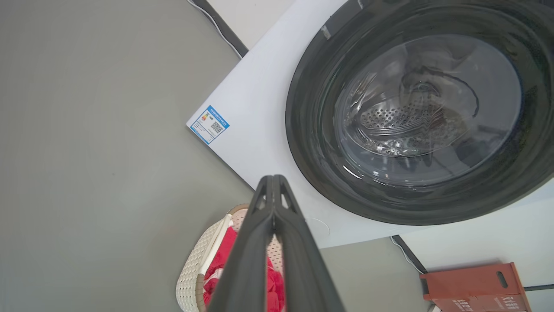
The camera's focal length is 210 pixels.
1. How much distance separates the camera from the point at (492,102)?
Around 35.7 cm.
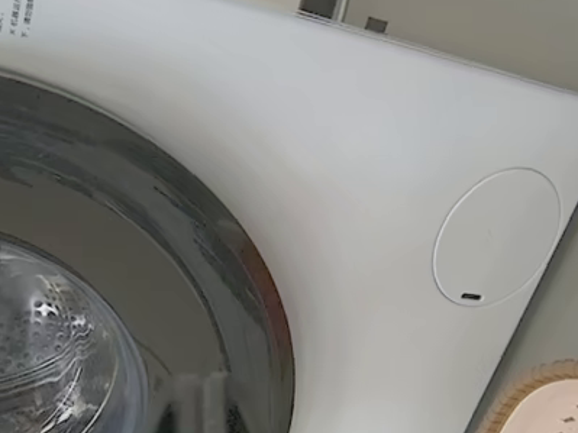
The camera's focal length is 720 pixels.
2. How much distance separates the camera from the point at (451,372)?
Around 60.9 cm.
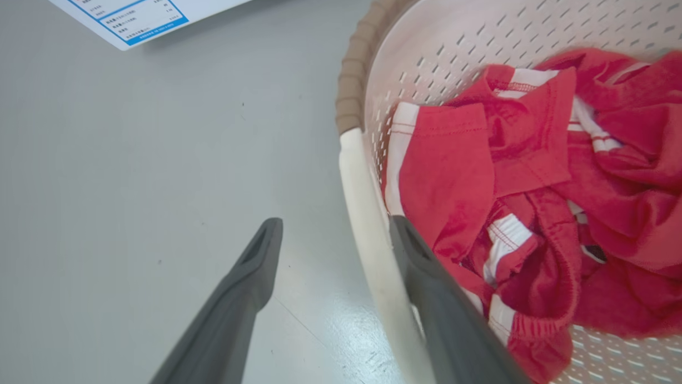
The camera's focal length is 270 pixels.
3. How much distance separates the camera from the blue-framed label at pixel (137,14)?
Around 21.9 cm.
